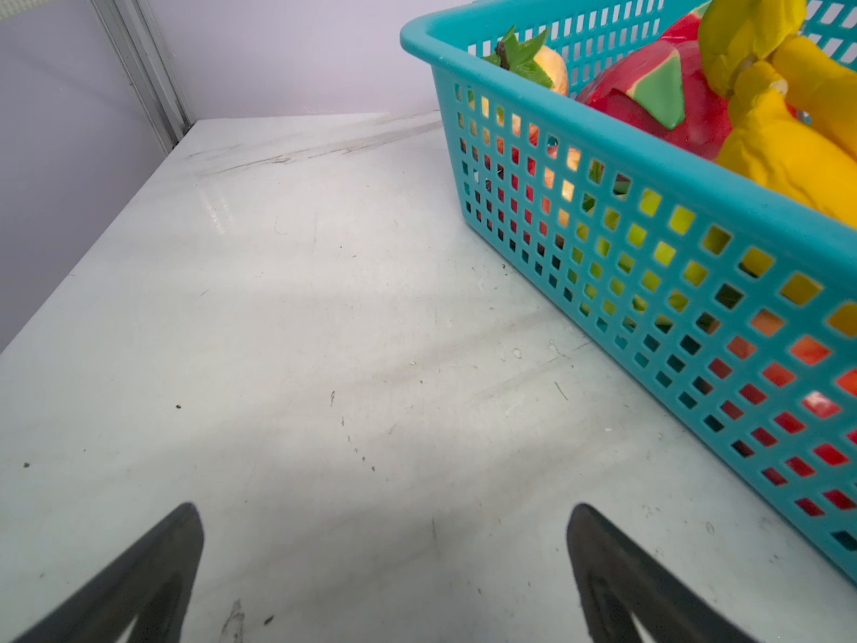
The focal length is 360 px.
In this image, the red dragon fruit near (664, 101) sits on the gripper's right.
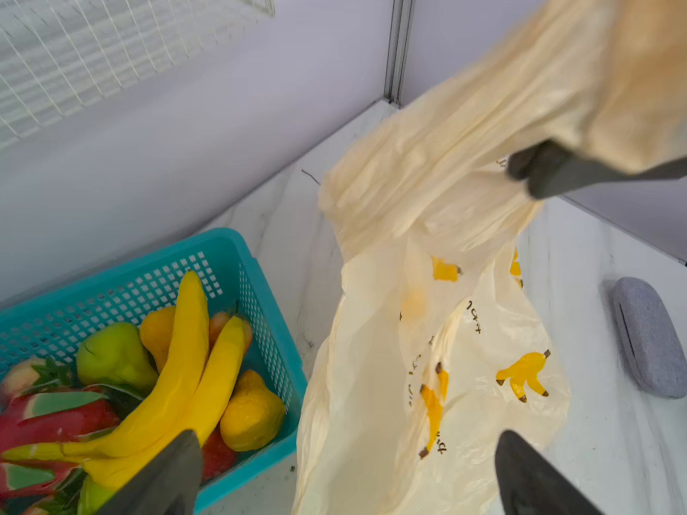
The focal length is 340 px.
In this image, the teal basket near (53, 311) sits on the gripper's left.
